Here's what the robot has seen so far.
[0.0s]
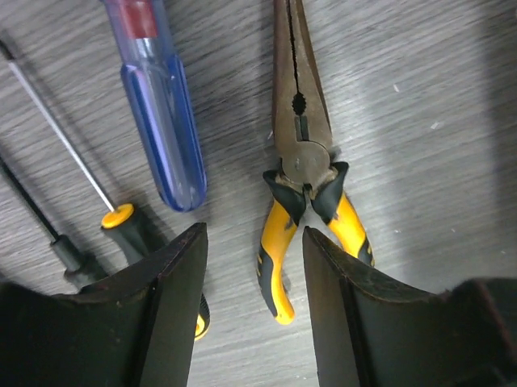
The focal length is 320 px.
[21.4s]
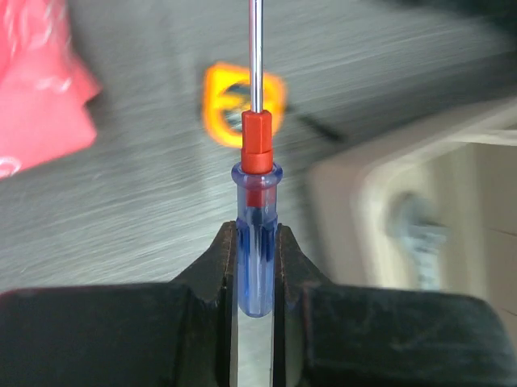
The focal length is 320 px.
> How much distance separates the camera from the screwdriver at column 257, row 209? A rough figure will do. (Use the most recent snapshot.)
5 in
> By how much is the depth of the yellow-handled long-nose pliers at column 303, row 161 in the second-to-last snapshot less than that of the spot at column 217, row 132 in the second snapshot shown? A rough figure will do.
5 in
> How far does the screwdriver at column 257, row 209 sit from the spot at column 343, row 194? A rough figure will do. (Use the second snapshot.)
4 in
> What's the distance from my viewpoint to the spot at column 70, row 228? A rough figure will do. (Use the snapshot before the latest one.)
6 in
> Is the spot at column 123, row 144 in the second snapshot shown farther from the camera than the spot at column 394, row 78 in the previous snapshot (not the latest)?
Yes
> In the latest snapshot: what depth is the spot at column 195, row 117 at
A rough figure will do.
10 in
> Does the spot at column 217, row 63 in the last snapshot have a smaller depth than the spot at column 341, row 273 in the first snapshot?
No
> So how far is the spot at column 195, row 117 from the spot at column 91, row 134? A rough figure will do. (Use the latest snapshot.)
3 in
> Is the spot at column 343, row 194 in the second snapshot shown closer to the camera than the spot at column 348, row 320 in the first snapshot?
No
